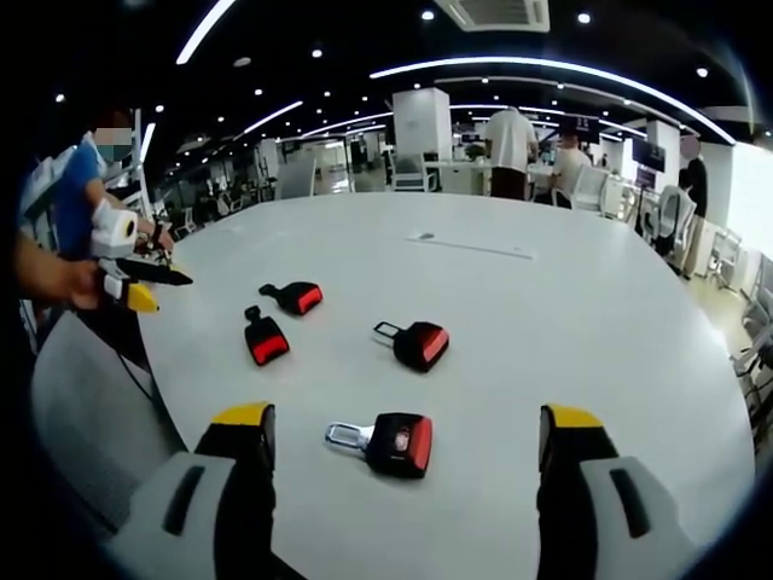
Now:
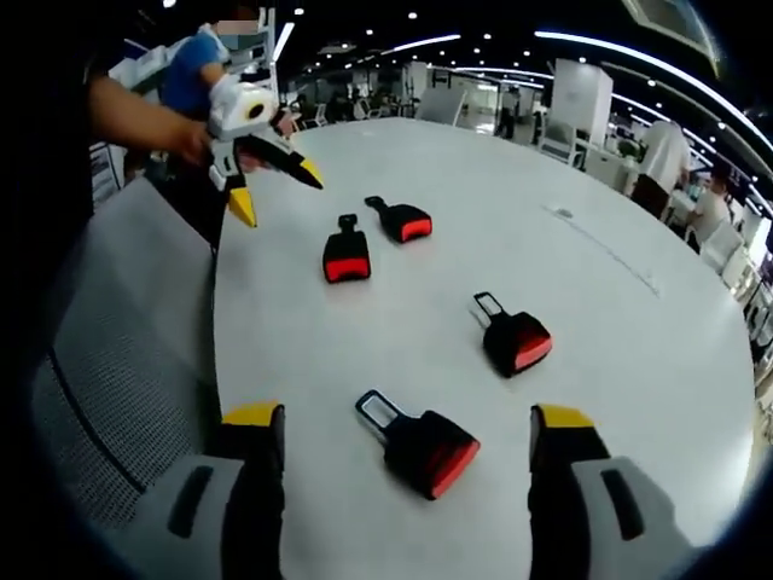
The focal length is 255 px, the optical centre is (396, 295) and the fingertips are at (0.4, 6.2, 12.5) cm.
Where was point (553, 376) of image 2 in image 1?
[460, 358]
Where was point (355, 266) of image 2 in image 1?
[275, 344]
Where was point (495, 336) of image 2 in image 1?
[402, 348]
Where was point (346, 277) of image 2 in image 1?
[271, 356]
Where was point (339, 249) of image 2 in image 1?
[258, 335]
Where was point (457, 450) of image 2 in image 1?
[414, 429]
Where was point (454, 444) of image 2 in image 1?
[410, 425]
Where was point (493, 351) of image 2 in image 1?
[405, 359]
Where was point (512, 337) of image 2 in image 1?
[413, 342]
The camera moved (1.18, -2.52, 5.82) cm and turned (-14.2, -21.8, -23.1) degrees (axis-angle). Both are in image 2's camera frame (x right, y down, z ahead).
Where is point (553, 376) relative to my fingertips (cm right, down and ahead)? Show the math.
In image 1: (460, 358)
Lens distortion: too large to triangulate
Estimated depth ≈ 18.9 cm
Right of the camera ≈ 14.1 cm
Down from the camera ≈ 7.2 cm
Offset = (right, down, depth) - fingertips = (14.1, 7.2, 18.9) - (0.4, 6.2, 12.5) = (13.7, 1.0, 6.4) cm
Between the fingers? no
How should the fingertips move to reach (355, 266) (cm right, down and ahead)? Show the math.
In image 1: (275, 344)
Lens distortion: too large to triangulate
Estimated depth ≈ 26.5 cm
Right of the camera = (x - centre x) · depth / focal length = (355 - 396) · 26.5 / 255 = -4.3 cm
Down from the camera = (y - centre y) · depth / focal length = (266 - 295) · 26.5 / 255 = -3.0 cm
Offset = (right, down, depth) - fingertips = (-4.3, -3.0, 26.5) - (0.4, 6.2, 12.5) = (-4.7, -9.2, 14.0) cm
Between the fingers? no
